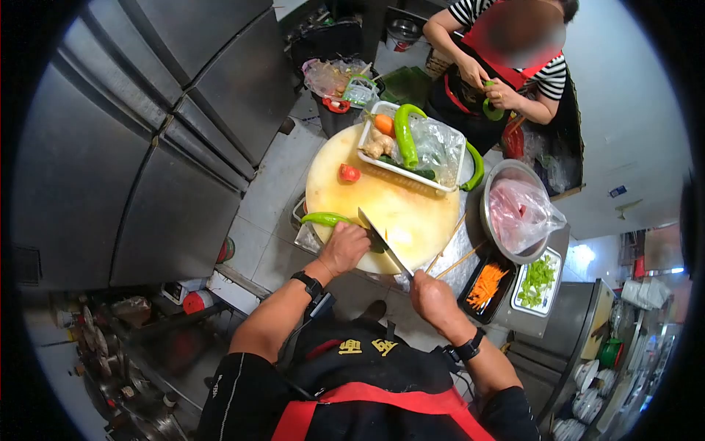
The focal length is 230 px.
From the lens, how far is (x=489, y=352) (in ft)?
1.040

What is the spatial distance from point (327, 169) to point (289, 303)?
340mm

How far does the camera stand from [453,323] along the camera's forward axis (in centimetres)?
35.7

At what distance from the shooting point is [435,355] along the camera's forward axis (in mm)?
343

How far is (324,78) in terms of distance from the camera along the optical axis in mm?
960

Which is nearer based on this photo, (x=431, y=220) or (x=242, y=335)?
(x=242, y=335)

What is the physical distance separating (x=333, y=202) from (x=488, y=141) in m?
0.791

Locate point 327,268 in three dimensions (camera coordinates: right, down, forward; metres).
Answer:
(-0.060, 0.097, 0.474)

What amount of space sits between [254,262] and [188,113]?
40.32 inches

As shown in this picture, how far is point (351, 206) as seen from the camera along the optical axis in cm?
56.2

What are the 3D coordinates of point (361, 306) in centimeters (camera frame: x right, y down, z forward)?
(3.6, 47.7, 124.6)

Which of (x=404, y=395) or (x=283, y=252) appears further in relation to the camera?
(x=283, y=252)

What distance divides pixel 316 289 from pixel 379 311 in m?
0.936

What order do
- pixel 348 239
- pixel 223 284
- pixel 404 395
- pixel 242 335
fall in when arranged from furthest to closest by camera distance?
pixel 223 284 > pixel 348 239 > pixel 242 335 > pixel 404 395

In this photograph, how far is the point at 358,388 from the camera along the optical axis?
0.800 feet

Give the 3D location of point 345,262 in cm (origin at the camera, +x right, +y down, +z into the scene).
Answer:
(-2.2, 8.1, 47.3)

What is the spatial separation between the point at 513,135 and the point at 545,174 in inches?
18.67

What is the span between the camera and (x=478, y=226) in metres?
0.624

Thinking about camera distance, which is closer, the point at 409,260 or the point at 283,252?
the point at 409,260

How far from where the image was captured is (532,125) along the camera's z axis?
1.563m

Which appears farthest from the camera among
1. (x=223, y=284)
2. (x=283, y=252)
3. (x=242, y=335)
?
(x=283, y=252)

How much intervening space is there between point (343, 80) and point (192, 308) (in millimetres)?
1483

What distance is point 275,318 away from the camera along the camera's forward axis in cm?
34.6
